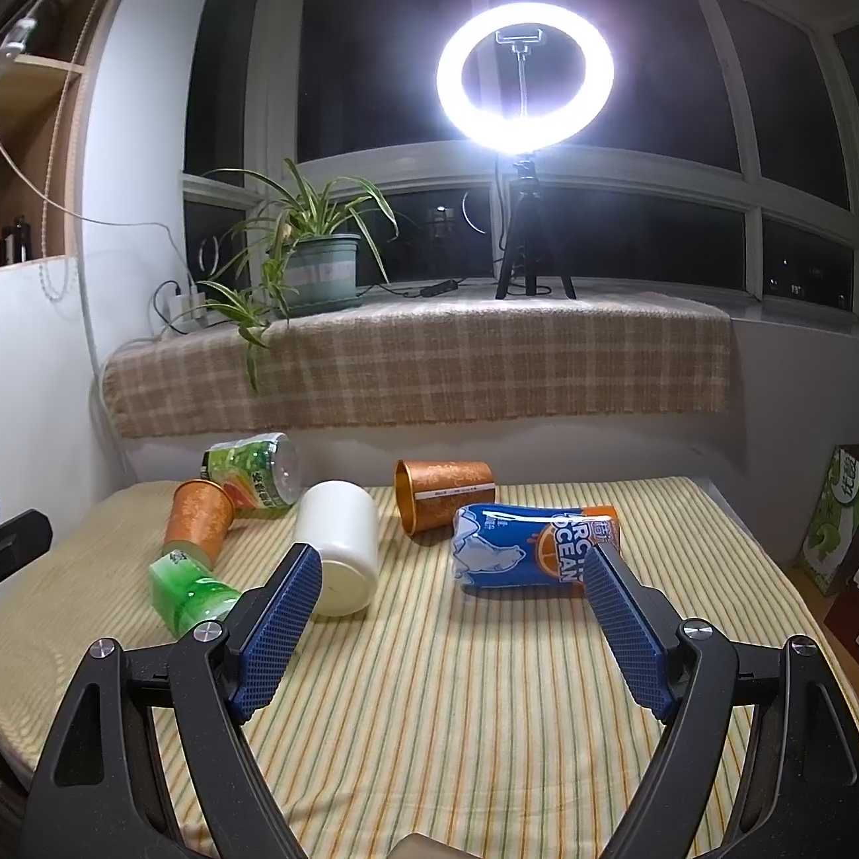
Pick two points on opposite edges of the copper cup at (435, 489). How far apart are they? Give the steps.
Actual span ≈ 9.8 cm
Edges: (396, 499), (492, 475)
Span in the image = √((492 - 396)² + (499 - 475)²) = 99 px
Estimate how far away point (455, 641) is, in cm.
25.8
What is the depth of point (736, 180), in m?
0.885
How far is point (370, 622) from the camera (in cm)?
27.6
